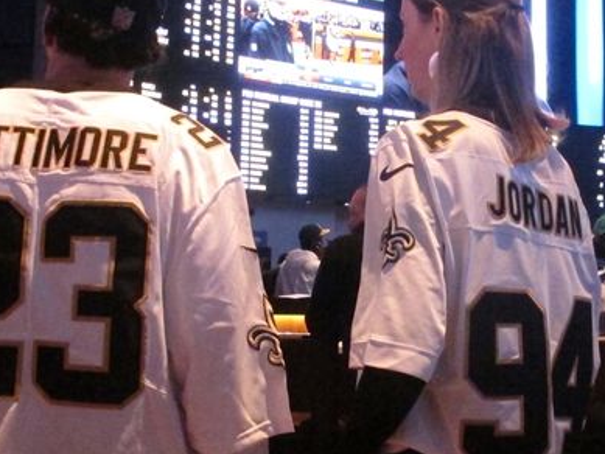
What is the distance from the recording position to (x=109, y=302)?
140 cm

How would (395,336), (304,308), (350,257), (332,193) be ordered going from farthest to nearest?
(332,193) > (304,308) > (350,257) > (395,336)

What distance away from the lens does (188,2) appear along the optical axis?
7.68 m

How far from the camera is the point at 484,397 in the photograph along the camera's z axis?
1416 mm

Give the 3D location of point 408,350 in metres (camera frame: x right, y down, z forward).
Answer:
(0.13, 0.16, 1.35)

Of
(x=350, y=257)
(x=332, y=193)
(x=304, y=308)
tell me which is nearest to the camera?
(x=350, y=257)

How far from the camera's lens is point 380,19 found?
886 cm

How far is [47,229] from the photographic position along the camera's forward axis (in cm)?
143

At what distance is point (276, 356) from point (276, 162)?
6.85 metres

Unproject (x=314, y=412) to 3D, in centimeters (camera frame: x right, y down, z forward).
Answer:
(5, 72, 419)

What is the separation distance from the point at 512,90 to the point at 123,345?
663mm

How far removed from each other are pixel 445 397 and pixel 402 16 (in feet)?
2.02

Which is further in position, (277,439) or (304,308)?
(304,308)

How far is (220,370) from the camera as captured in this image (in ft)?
4.55

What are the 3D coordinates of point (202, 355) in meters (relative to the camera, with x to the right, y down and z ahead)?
(-0.13, 0.16, 1.39)

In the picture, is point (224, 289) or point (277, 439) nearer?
point (224, 289)

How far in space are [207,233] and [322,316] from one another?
2410mm

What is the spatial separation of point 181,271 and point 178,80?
6.33 meters

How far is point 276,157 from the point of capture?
8255 mm

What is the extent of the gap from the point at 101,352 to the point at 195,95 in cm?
643

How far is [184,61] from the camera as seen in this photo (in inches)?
302

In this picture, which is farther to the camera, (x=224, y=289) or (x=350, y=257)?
(x=350, y=257)

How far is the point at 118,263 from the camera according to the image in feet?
4.63
